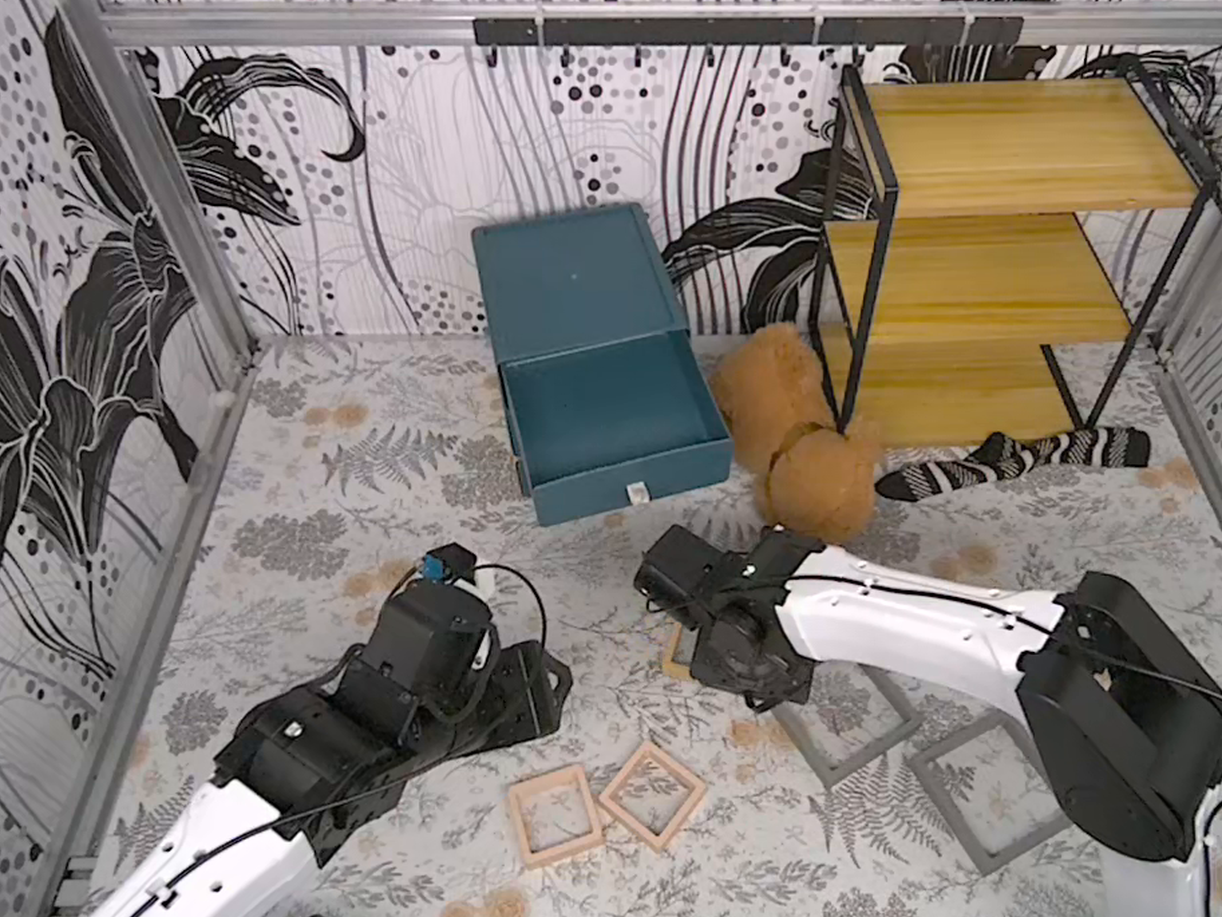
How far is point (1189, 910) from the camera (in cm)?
57.5
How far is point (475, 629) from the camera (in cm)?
58.9
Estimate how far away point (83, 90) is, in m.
0.943
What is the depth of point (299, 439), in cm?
114.3
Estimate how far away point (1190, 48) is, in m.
0.982
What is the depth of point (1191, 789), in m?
0.506
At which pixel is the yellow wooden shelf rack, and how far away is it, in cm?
(1114, 155), 94.3 cm
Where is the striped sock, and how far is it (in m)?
(1000, 455), 1.101 m
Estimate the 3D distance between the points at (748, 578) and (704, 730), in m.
0.301
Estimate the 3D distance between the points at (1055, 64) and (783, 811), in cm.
78.3
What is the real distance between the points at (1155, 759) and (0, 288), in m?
0.915
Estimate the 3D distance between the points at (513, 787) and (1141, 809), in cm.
54.8
